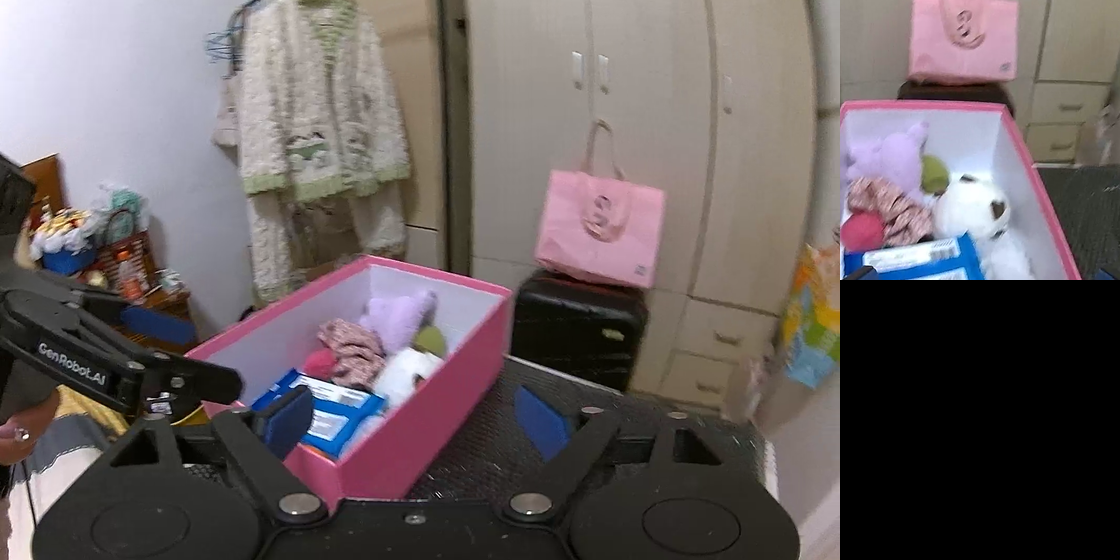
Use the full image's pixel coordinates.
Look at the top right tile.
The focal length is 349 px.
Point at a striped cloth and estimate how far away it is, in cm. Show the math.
Pixel: (895, 204)
Edge pixels: (849, 188), (925, 240)
Span in the image = sqrt((925 - 849)**2 + (240 - 188)**2) = 92 px
Physical span ~ 9.1 cm
Distance = focal length * physical span / span in the image = 349 * 9.1 / 92 = 34.5 cm
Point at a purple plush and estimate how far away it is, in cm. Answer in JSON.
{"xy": [895, 162], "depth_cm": 40.1}
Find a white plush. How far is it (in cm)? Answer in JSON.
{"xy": [979, 209], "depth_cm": 34.0}
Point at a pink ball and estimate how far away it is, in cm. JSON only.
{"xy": [860, 232], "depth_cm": 32.3}
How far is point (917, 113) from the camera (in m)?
0.412
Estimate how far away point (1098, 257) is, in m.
0.395
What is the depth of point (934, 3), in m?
0.900
